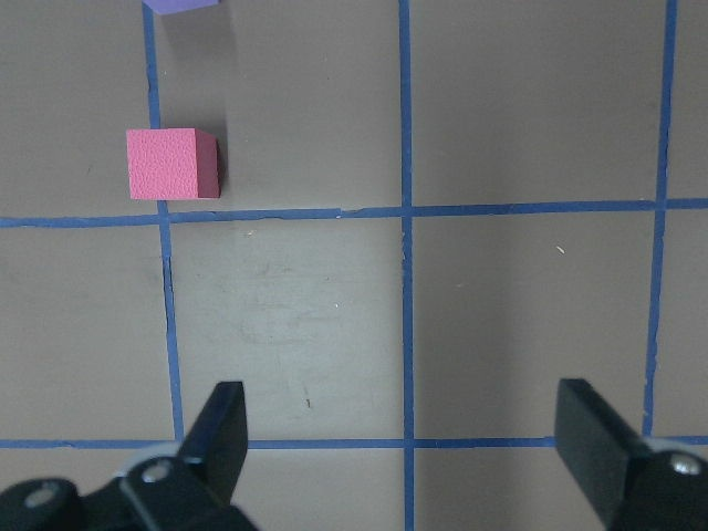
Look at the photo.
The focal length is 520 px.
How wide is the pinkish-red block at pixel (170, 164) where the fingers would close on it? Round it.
8 centimetres
